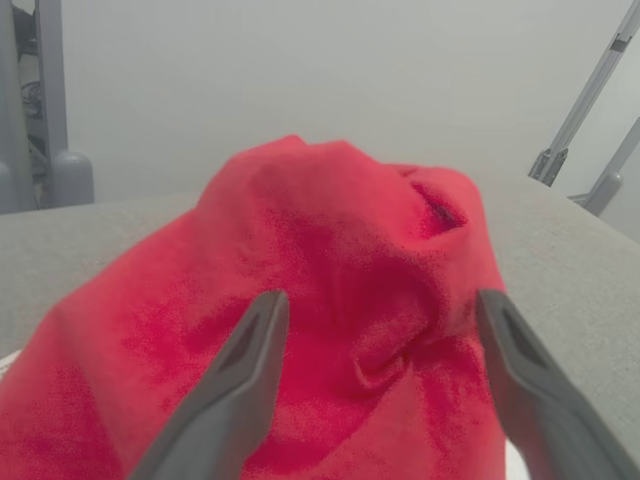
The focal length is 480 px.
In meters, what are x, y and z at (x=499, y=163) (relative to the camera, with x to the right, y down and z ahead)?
(0.377, -0.164, 0.978)

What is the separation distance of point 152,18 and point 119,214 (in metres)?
0.268

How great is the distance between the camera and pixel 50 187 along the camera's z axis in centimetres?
55.5

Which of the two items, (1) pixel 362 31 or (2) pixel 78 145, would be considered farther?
(1) pixel 362 31

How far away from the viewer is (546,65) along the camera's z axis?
0.845m

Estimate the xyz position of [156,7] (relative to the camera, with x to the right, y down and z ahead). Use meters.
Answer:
(-0.160, -0.229, 0.491)

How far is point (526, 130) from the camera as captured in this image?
952mm

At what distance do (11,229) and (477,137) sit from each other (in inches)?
30.83

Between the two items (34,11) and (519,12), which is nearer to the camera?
(34,11)

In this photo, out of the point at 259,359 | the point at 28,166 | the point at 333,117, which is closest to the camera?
the point at 259,359

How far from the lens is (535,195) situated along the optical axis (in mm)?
525

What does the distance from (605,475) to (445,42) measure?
72.9 cm

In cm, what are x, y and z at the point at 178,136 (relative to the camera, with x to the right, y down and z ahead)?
(-16.6, -12.3, 59.6)

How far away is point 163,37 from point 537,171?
0.863 metres

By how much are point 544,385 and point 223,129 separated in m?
0.590

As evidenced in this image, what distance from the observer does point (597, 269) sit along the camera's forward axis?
41.2 centimetres

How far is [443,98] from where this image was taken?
0.771 meters

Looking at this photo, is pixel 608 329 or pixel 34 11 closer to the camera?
pixel 608 329

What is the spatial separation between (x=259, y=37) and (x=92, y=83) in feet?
0.595

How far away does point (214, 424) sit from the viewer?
73 mm

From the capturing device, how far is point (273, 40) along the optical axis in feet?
1.869

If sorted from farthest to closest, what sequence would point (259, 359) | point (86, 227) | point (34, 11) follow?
point (34, 11)
point (86, 227)
point (259, 359)

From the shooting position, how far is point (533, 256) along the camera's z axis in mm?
394
